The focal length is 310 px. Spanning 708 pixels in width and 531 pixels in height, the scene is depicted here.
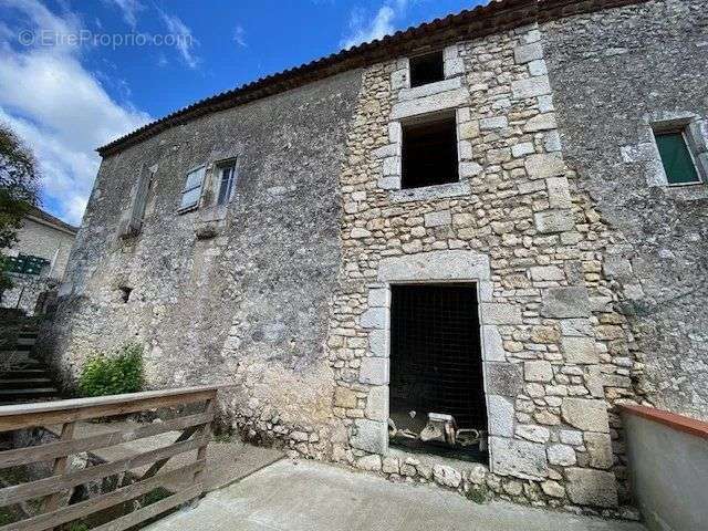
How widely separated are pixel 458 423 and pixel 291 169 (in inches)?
190

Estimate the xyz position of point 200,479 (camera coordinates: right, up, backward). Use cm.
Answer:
(-139, -194, -281)

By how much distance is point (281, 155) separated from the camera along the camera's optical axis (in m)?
5.52

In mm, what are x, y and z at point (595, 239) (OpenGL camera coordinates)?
(2741, 295, -3508)

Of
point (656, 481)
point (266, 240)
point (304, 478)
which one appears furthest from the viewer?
point (266, 240)

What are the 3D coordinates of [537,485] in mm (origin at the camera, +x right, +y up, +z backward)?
(1764, -2116, -2980)

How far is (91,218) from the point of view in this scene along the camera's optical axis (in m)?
8.19

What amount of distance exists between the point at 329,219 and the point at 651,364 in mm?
4073

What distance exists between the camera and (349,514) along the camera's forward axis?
8.51ft

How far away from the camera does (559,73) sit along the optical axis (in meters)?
4.23

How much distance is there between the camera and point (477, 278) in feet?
12.2

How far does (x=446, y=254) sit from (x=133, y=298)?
615 cm

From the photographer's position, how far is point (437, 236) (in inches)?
159

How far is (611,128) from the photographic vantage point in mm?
3824

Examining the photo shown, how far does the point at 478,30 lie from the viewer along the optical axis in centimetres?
475

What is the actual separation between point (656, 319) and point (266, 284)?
4.77 m

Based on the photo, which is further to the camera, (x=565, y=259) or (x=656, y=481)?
(x=565, y=259)

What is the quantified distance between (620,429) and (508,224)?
235 centimetres

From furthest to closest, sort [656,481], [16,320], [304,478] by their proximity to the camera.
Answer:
1. [16,320]
2. [304,478]
3. [656,481]

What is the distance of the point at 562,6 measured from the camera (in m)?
4.47

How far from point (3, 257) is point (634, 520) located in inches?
432

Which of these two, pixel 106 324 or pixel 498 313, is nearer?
pixel 498 313

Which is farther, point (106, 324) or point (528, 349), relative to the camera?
point (106, 324)
